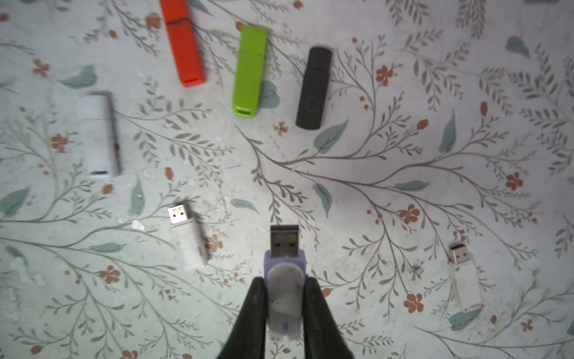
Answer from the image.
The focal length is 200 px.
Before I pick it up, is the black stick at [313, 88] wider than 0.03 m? no
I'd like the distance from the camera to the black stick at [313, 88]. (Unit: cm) I'd estimate 15 cm.
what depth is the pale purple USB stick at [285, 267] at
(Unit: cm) It's 9 cm away.
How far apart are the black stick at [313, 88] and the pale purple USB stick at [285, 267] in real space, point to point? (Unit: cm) About 11 cm.
